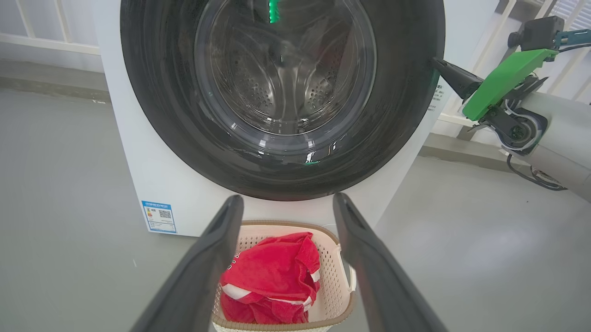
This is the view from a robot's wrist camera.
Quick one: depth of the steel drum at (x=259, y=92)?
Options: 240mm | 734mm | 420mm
420mm
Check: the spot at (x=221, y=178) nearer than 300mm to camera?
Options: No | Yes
No
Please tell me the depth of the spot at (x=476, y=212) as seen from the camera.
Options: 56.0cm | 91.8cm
91.8cm
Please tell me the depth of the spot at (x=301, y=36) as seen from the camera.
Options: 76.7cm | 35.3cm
35.3cm
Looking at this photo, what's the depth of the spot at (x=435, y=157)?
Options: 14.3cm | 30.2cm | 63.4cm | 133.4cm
133.4cm
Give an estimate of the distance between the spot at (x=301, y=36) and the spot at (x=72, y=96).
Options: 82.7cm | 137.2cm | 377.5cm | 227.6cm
137.2cm
